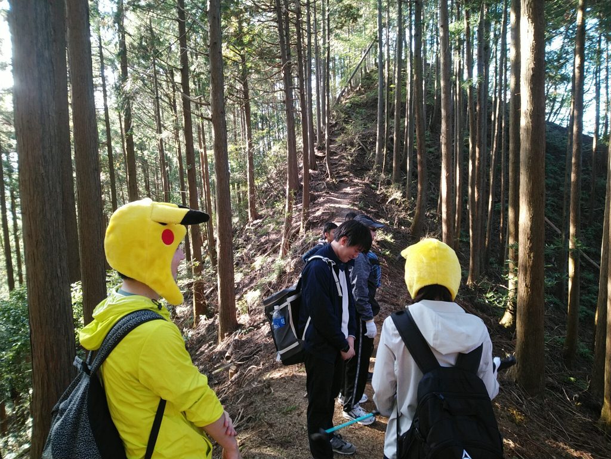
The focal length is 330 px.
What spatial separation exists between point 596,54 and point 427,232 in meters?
12.8

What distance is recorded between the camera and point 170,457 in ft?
4.76

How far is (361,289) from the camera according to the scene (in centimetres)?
412

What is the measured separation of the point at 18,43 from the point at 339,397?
5188mm

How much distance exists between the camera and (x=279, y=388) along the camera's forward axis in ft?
17.6

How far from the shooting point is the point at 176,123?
52.9ft

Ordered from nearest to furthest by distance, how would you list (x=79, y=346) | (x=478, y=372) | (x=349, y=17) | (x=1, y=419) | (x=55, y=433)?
1. (x=55, y=433)
2. (x=478, y=372)
3. (x=79, y=346)
4. (x=1, y=419)
5. (x=349, y=17)

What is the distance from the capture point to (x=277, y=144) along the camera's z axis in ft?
63.4

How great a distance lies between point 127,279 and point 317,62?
16.9m

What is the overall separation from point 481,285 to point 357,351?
924 centimetres

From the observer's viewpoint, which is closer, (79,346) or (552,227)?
(79,346)

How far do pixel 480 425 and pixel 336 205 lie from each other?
1070 centimetres

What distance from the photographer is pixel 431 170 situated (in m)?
19.6

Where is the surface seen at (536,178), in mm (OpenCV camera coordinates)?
(3363, -742, 4871)

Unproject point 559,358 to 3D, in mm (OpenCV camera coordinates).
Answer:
(6965, 3544, 9188)

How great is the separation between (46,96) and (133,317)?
2996mm

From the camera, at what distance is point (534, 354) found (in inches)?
206

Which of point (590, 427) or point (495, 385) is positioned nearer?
point (495, 385)

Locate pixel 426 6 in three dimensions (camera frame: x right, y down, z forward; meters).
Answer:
(6.82, -12.48, 18.81)

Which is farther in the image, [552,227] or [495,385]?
[552,227]

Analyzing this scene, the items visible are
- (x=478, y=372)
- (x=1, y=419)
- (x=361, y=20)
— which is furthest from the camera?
(x=361, y=20)

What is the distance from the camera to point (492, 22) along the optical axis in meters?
14.9

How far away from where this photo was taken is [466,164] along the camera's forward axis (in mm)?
22031
